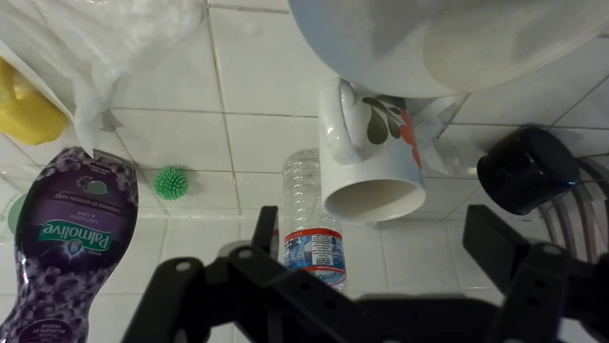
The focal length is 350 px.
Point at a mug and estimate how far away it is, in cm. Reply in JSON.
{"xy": [373, 188], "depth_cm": 31.5}
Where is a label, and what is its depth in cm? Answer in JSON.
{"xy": [314, 244], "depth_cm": 32.6}
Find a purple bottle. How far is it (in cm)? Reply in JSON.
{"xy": [79, 212], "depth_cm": 33.9}
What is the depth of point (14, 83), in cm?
27.5
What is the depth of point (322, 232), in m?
0.332
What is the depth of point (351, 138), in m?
0.238
